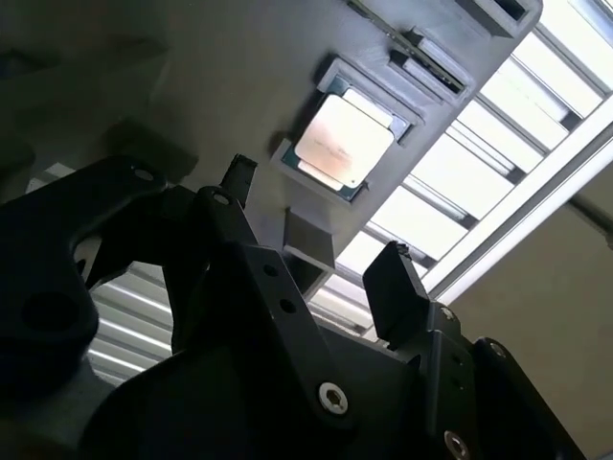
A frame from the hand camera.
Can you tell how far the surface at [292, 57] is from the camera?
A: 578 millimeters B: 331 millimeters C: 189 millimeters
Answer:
C
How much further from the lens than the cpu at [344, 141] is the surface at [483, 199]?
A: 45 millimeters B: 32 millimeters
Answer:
A
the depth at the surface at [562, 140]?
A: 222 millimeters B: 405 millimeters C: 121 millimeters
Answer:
A
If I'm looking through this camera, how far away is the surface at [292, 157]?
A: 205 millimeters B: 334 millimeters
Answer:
A
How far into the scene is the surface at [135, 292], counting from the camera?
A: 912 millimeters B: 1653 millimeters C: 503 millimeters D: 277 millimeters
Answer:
D
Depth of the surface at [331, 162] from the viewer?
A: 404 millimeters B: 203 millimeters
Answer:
B
